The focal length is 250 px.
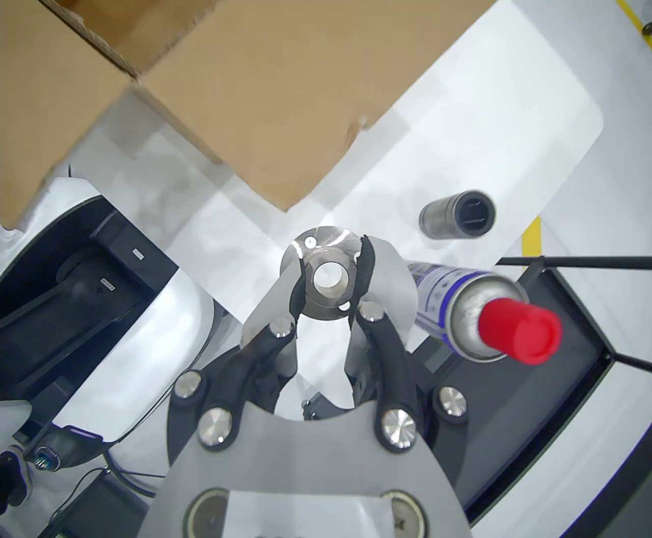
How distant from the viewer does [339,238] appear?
0.130m

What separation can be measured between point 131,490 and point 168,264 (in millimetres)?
952

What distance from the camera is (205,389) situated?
0.239 ft

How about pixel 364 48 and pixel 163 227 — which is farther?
pixel 163 227

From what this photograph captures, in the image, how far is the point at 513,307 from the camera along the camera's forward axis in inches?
5.44

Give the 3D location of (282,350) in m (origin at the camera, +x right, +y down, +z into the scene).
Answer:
(-0.012, 0.032, 0.085)

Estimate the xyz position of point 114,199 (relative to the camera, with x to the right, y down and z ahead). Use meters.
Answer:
(-0.252, -0.076, 0.296)

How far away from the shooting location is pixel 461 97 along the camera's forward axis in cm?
31.3

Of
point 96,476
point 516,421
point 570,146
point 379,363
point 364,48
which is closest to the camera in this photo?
point 379,363

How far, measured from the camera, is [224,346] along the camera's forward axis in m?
0.863

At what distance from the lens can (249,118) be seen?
14.8 cm

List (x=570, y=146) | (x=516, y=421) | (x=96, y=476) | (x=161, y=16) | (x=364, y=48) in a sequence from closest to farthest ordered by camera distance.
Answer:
1. (x=364, y=48)
2. (x=161, y=16)
3. (x=570, y=146)
4. (x=516, y=421)
5. (x=96, y=476)

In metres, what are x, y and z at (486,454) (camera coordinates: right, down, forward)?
(0.429, 0.486, 0.562)

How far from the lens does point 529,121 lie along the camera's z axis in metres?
0.321

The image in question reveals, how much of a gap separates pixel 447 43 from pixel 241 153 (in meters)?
0.156

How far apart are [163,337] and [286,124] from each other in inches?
23.09

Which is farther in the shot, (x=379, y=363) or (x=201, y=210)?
(x=201, y=210)

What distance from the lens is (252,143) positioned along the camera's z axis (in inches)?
5.86

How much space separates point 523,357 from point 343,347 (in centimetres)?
21.8

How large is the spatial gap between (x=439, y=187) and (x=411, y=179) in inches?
1.62

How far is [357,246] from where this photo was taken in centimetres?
12.9

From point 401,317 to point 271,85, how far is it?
153mm

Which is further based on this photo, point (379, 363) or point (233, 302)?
point (233, 302)
